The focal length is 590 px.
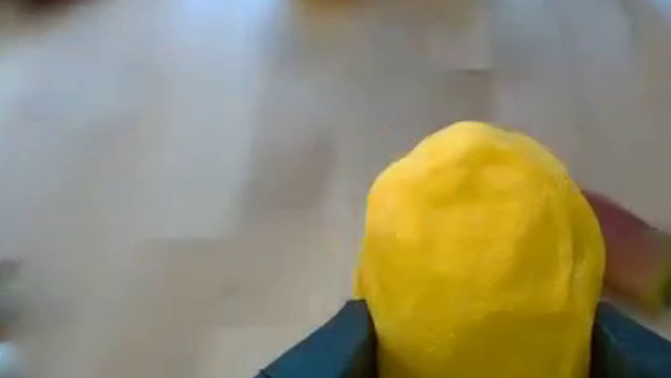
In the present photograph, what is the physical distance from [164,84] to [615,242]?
27.5cm

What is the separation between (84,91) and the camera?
1.253ft

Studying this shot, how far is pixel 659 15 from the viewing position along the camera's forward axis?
37.0 centimetres

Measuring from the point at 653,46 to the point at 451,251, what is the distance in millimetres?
338

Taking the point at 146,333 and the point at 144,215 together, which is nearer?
the point at 146,333

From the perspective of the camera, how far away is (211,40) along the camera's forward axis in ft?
1.301

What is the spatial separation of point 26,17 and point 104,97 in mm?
102

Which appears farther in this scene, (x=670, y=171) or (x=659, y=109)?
(x=659, y=109)

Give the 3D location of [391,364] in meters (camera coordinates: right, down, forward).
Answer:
(0.009, 0.027, 0.090)

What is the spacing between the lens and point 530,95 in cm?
34.1

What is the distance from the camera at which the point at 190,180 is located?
1.091ft

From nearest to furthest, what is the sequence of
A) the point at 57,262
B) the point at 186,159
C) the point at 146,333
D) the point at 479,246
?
the point at 479,246
the point at 146,333
the point at 57,262
the point at 186,159

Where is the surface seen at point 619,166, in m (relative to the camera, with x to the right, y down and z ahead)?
(0.155, -0.013, 0.304)

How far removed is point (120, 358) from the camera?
27.7cm

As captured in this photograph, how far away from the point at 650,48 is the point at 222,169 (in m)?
0.272

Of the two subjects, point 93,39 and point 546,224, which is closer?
point 546,224

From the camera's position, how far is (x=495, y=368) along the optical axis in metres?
0.086

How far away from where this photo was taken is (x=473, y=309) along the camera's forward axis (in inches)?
3.41

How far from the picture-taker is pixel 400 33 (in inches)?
15.11

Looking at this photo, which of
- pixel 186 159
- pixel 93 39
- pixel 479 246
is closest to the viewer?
pixel 479 246

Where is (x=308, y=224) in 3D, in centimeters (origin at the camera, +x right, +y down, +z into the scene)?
(-1.3, 1.9, 30.7)

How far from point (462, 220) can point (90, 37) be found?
37.8 centimetres

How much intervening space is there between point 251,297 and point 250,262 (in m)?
0.019
